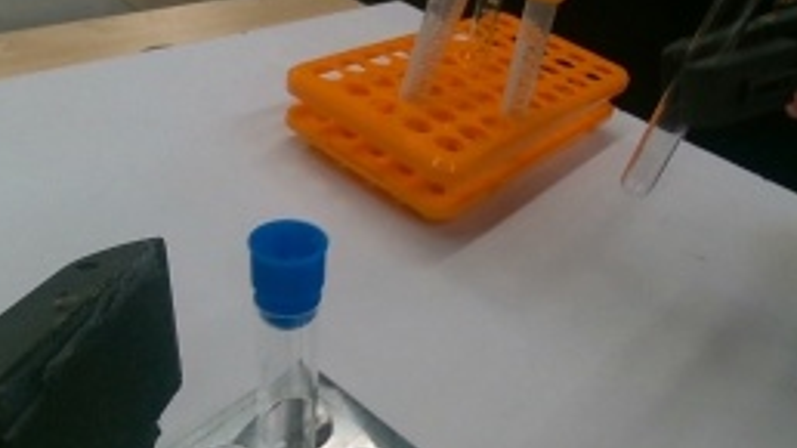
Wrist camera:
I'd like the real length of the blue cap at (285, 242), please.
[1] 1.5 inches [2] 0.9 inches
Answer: 2
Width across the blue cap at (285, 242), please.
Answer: 0.6 inches
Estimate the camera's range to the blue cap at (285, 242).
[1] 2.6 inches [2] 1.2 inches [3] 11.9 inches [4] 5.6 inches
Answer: 4
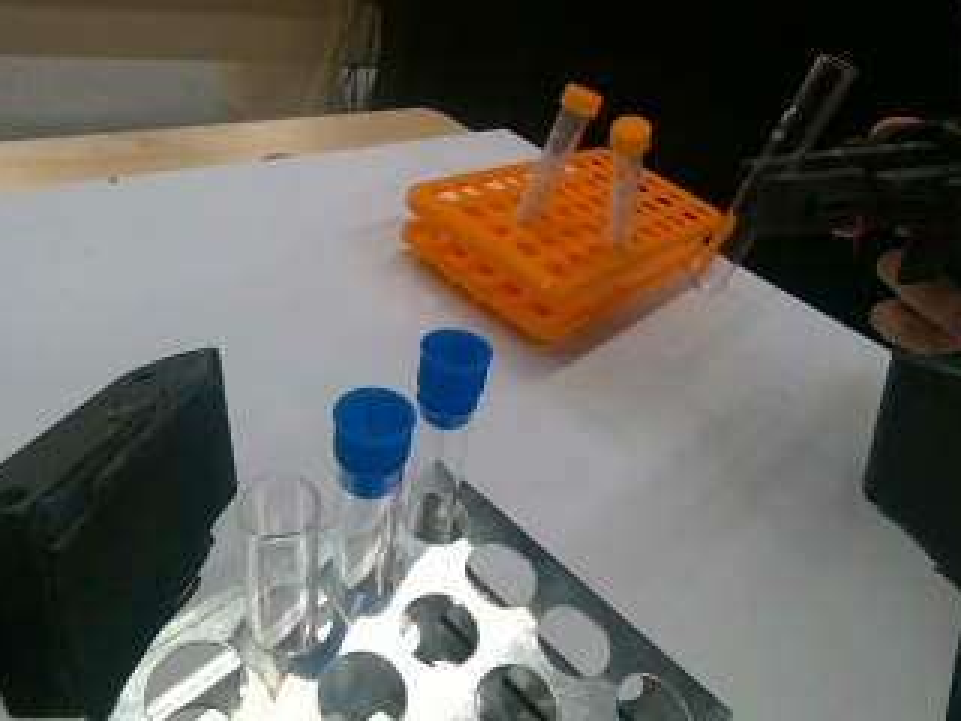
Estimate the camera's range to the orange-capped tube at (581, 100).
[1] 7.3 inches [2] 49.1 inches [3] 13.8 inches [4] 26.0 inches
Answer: 3
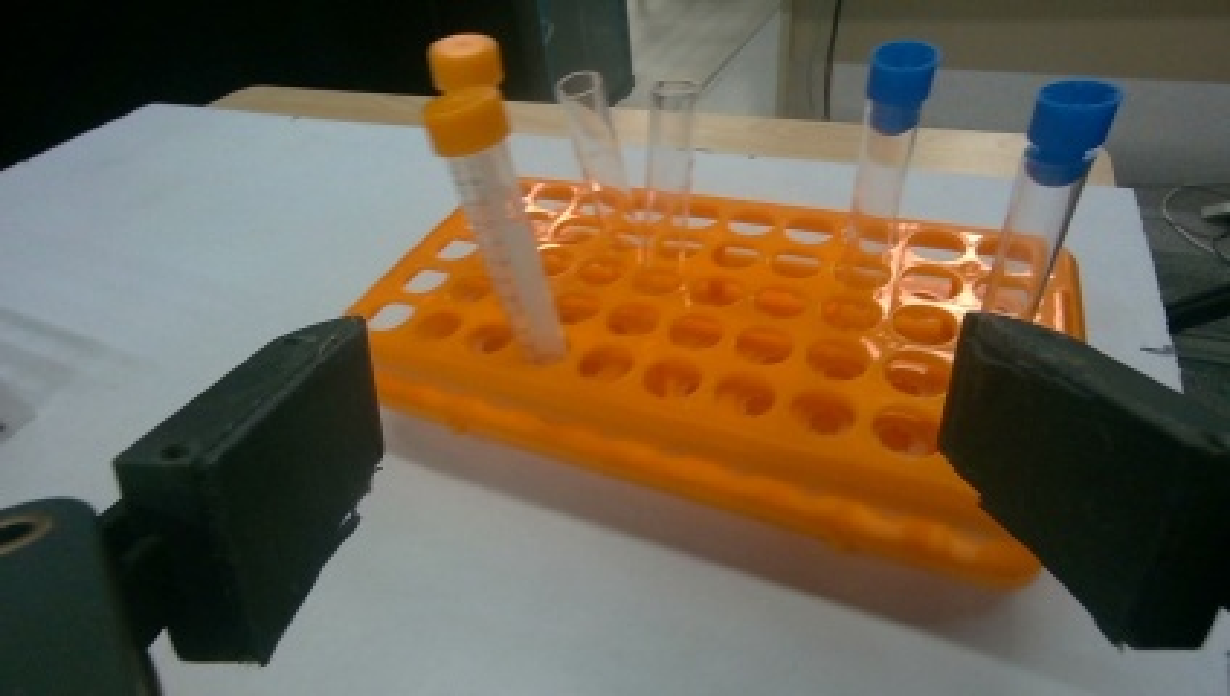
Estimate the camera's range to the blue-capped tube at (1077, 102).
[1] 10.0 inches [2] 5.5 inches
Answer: 2
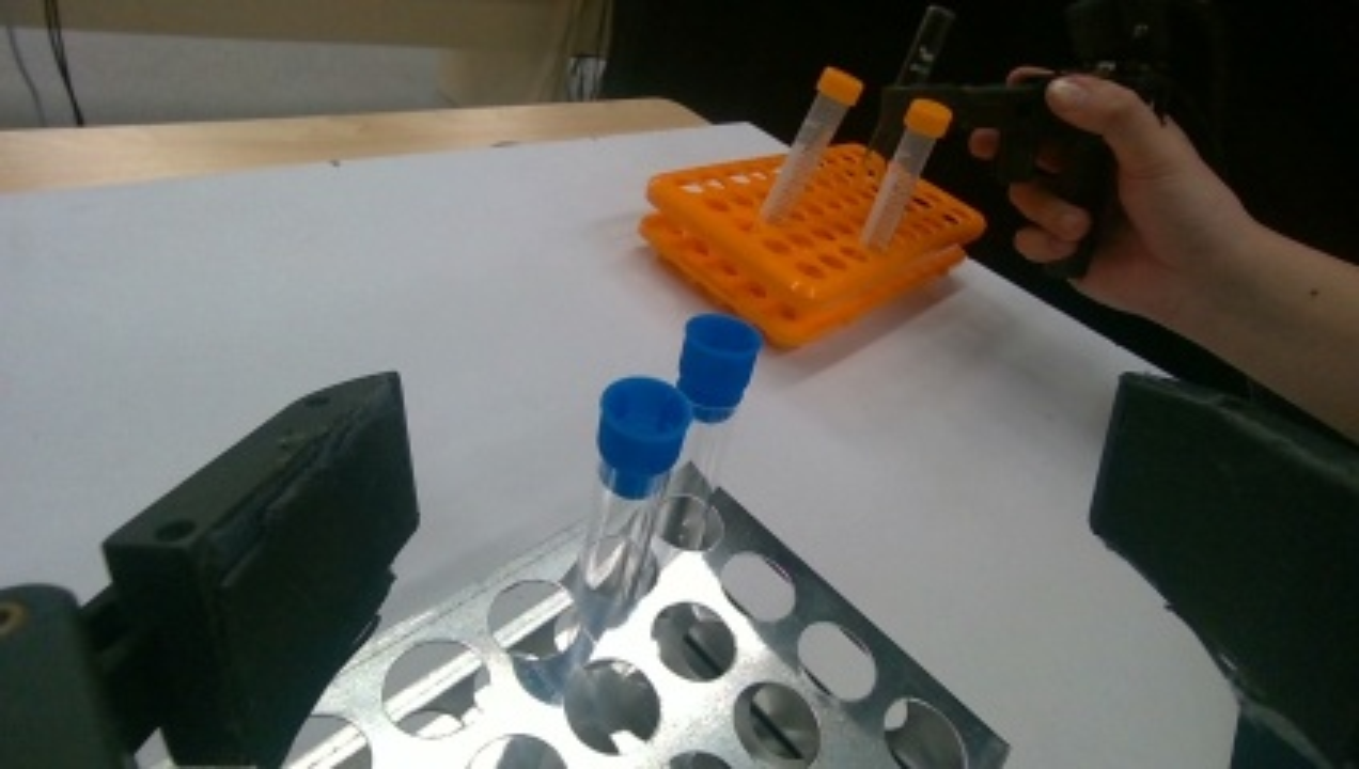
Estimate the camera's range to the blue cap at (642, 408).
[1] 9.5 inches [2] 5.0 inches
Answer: 2
